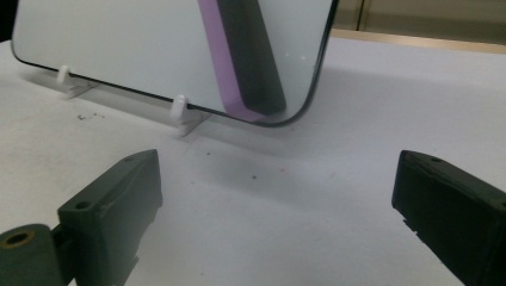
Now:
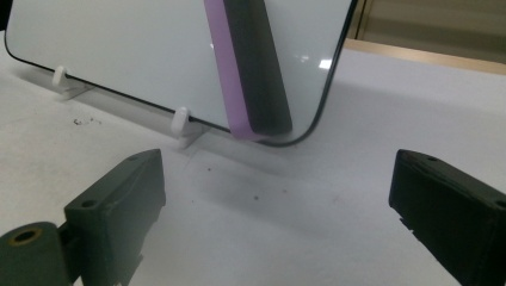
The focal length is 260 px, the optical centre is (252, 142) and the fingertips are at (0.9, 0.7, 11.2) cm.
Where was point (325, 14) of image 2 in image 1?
out of view
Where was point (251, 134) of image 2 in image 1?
[244, 110]
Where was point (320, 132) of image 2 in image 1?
[315, 115]
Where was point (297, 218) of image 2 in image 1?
[295, 194]
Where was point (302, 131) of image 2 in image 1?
[296, 110]
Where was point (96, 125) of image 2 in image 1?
[99, 119]
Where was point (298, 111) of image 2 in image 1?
[291, 90]
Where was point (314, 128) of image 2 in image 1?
[308, 106]
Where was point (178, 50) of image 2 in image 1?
[174, 41]
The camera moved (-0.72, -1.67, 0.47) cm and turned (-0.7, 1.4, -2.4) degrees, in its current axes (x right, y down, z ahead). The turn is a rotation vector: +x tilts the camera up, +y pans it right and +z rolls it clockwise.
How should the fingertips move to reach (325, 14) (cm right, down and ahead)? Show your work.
Same point in image 1: out of view, so can't triangulate
Depth by eye ≈ 18.0 cm
Right of the camera = (x - centre x) * depth / focal length = (325 - 252) * 18.0 / 260 = 5.1 cm
Down from the camera = (y - centre y) * depth / focal length = (14 - 142) * 18.0 / 260 = -8.9 cm
From the fingertips = (right, down, depth) - fingertips = (5.1, -8.9, 18.0) - (0.9, 0.7, 11.2) = (4.2, -9.6, 6.8) cm
Would closing now pinch that exact spot? no
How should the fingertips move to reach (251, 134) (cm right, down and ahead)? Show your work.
Same point in image 1: (244, 110)
Lens distortion: small
Corrected for the turn = (244, 110) rotated by (0.7, -1.4, 2.4) degrees = (239, 106)
Shift in y = 106 - 134 = -28 px
Pixels from centre = 106 - 142 = -36 px
Depth = (focal length * move down - pixels from centre * move ahead) / shift = (260 * (-1.67) - (-36) * 0.47) / (-28) = (-434.2 - (-16.92)) / (-28) = -417.28 / (-28) = 14.9 cm
Right of the camera = (x - centre x) * depth / focal length = (251 - 252) * 14.9 / 260 = -0.1 cm
Down from the camera = (y - centre y) * depth / focal length = (134 - 142) * 14.9 / 260 = -0.5 cm
From the fingertips = (right, down, depth) - fingertips = (-0.1, -0.5, 14.9) - (0.9, 0.7, 11.2) = (-1.0, -1.2, 3.7) cm
Would closing now pinch that exact spot? no
